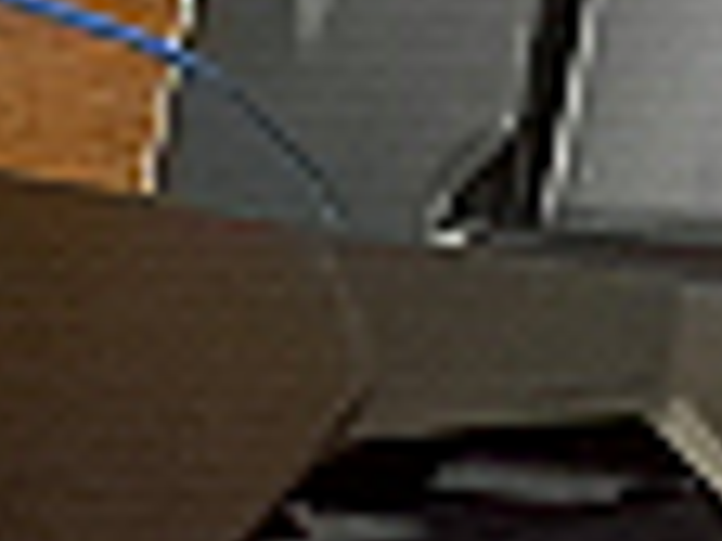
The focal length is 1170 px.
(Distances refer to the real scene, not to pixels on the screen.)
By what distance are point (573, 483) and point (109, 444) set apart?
209 millimetres

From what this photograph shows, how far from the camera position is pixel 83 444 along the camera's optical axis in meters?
0.14

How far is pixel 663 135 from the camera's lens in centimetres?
49.1

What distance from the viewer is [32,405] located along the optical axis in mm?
130

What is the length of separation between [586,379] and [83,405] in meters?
0.13

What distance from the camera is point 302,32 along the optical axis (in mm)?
595

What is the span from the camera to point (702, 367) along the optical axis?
0.27 m

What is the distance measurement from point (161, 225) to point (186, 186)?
485mm

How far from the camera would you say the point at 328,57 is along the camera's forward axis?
1.905 ft

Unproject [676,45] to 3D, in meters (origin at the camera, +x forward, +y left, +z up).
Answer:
(0.501, -0.140, 0.101)

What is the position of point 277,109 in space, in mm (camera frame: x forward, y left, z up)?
(595, 39, 80)

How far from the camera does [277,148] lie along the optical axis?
588mm

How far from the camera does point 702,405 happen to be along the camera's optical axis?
27.5 cm

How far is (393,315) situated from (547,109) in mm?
339

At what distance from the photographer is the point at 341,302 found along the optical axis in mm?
172

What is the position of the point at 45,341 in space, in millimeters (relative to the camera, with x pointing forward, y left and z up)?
(131, 32, -7)

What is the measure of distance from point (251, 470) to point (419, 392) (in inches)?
1.90
